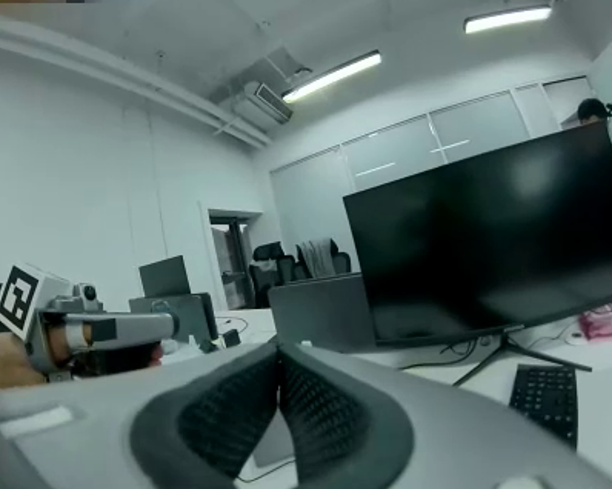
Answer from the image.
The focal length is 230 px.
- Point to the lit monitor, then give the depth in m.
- I can't answer that: there isn't a lit monitor in the photo.
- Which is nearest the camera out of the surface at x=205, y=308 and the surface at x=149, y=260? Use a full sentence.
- The nearer to the camera, of the surface at x=205, y=308 and the surface at x=149, y=260, is the surface at x=205, y=308.
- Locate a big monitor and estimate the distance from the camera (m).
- x=488, y=237, 0.40 meters
